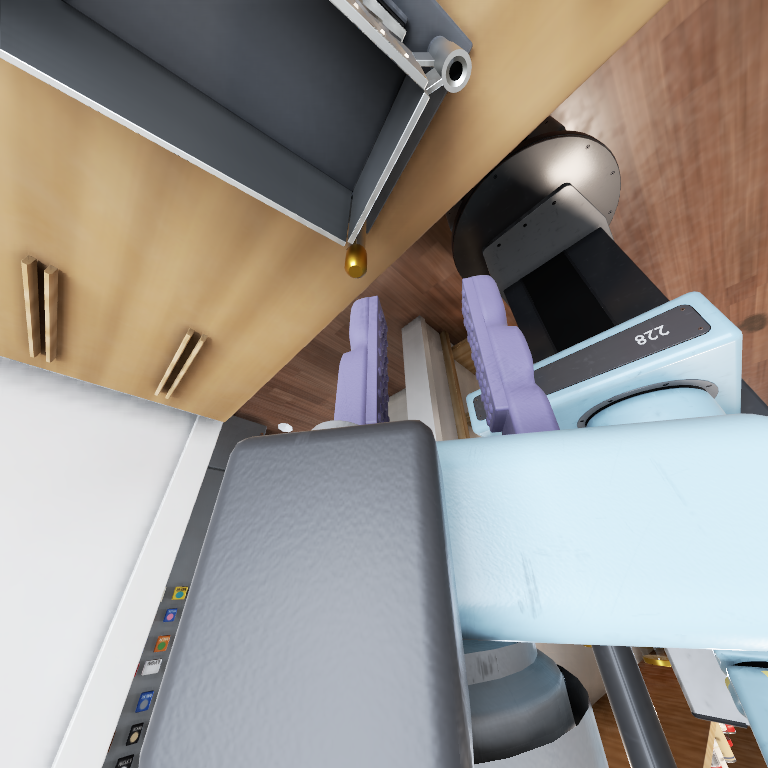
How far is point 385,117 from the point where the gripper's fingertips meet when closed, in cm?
13.0

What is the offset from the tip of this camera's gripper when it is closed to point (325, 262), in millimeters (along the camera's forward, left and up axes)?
(127, 51, 75)

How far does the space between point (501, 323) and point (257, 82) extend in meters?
0.18

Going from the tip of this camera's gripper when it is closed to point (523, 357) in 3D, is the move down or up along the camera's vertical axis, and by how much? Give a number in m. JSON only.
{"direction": "down", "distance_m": 0.023}

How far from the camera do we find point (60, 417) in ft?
1.25

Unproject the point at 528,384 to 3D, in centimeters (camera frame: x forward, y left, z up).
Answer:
(7.5, -3.9, 0.0)

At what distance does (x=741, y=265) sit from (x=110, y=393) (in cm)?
212.2

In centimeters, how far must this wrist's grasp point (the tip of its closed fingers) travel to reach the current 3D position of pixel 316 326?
20.4

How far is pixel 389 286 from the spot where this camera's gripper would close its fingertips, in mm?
1185

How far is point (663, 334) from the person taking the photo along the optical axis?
335mm

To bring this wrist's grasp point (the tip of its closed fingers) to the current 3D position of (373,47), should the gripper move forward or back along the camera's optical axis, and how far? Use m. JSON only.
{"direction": "forward", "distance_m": 0.024}

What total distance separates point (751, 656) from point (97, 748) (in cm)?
62.4

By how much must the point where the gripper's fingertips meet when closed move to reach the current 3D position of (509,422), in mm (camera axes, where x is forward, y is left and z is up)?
(-41, -33, -41)

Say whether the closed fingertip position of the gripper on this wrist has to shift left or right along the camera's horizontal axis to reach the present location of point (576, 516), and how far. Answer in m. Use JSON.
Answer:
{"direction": "right", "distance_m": 0.031}

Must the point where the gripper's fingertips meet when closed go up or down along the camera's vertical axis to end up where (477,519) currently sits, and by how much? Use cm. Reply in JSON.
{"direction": "down", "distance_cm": 5.4}

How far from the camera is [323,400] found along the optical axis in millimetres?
1997

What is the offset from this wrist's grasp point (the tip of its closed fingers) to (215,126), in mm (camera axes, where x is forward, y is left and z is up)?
(28, 86, 101)

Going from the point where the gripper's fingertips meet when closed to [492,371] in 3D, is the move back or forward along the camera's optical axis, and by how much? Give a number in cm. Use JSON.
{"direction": "back", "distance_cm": 3.6}

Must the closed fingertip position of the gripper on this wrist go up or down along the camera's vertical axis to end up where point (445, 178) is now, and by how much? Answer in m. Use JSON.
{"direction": "up", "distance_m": 0.111}

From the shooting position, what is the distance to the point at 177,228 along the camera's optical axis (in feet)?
0.71
